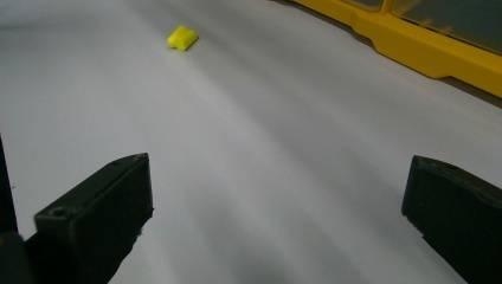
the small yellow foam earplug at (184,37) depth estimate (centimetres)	24.6
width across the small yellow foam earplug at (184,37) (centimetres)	2.4
